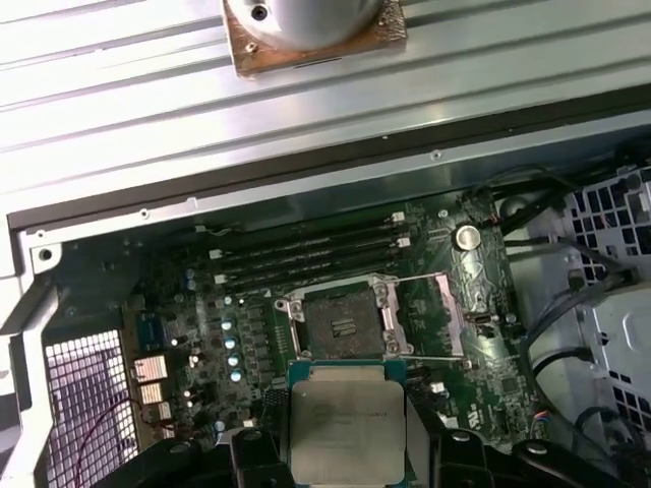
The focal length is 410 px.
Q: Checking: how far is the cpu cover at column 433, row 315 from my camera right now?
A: About 32.7 centimeters
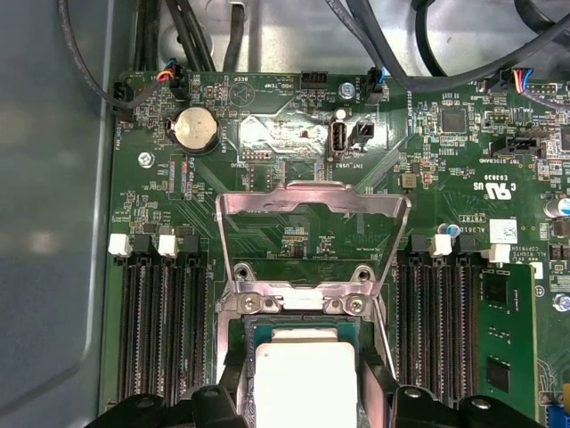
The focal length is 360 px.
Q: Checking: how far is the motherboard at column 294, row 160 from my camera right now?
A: About 16.7 centimeters
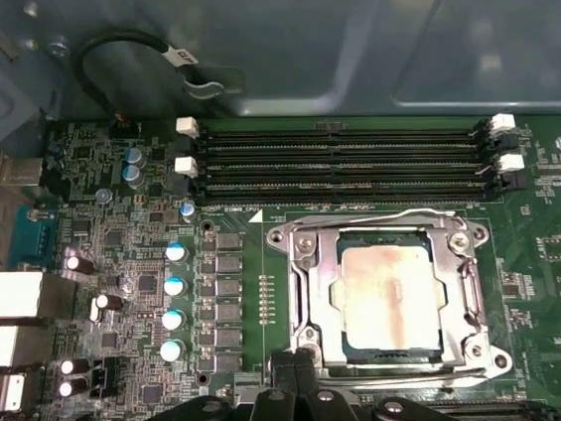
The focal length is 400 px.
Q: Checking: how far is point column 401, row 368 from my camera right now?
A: About 16.4 centimeters
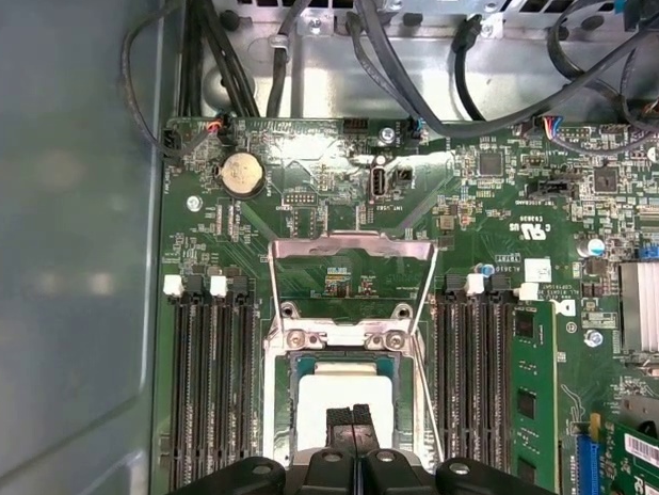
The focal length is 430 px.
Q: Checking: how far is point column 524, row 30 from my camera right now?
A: About 23.4 centimeters
